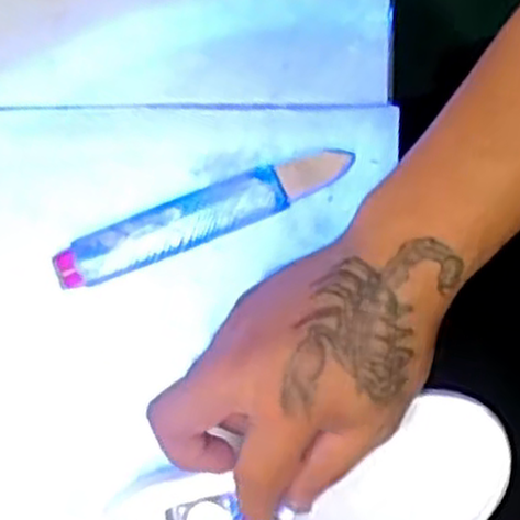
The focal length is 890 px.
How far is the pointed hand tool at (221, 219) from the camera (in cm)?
47.5
